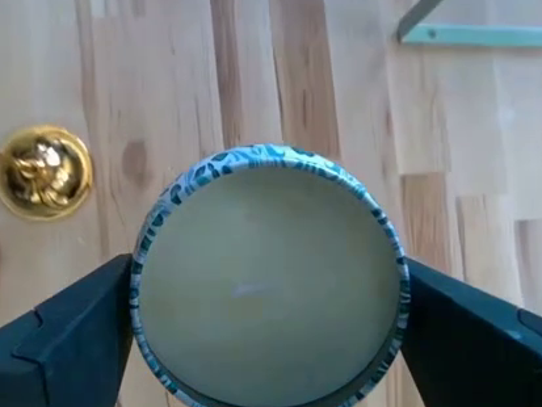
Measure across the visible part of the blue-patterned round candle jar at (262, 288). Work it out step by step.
Physical size: about 5.9 cm
Endpoints: (131, 288), (408, 288)
Apparent size = 408 - 131 = 277 px
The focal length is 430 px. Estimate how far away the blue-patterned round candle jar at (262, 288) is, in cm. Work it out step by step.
Depth = focal length * physical size / apparent size = 430 * 5.9 / 277 = 9.2 cm
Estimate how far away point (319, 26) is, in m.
0.33
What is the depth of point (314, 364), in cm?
9.6
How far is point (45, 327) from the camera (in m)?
0.07
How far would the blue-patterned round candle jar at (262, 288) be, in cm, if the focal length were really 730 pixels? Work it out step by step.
Depth = focal length * physical size / apparent size = 730 * 5.9 / 277 = 15.5 cm
